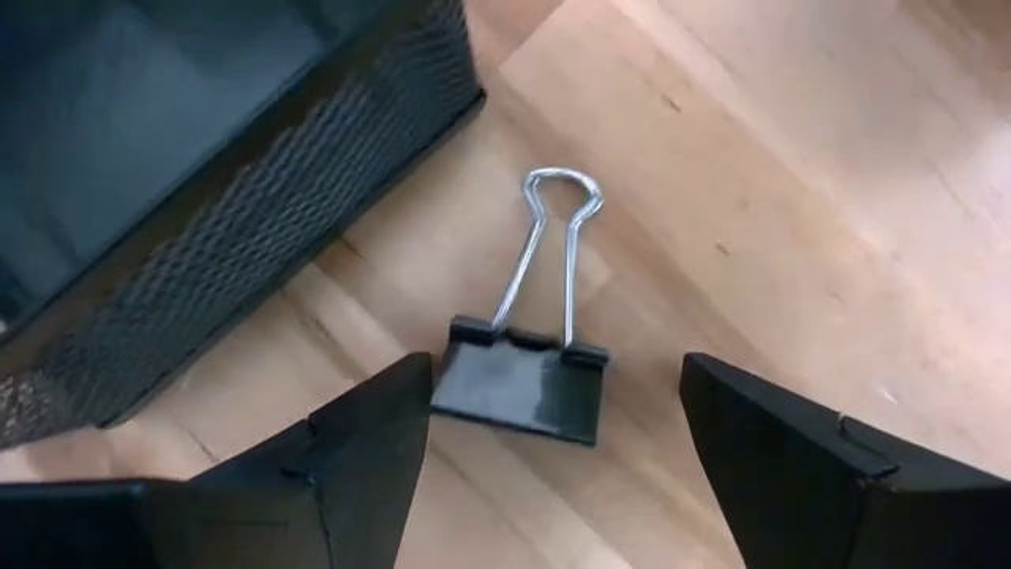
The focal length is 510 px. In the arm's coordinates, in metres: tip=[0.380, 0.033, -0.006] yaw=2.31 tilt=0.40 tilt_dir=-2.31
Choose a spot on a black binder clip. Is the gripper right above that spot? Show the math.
Black binder clip: at (522, 384)
Going straight down, the gripper lands at: (565, 371)
Gap right in the image ≈ -0.010 m
Gap up in the image ≈ -0.003 m
Image right, in the arm's axes = (cos(yaw), sin(yaw)) = (cos(2.31), sin(2.31)) = (-0.674, 0.739)
Image up, in the arm's axes = (-sin(yaw), cos(yaw)) = (-0.739, -0.674)
Move = gap right * image right + gap up * image up = -0.010 * (-0.674, 0.739) + (-0.003) * (-0.739, -0.674) = (0.009, -0.005) m
Target = tip + move = (0.380, 0.033) + (0.009, -0.005) = (0.389, 0.028) m
Distance to move = sqrt(0.009^2 + (-0.005)^2) = 0.010 m
Lined up (within 0.02 m)? 0.010 < 0.02, so yes
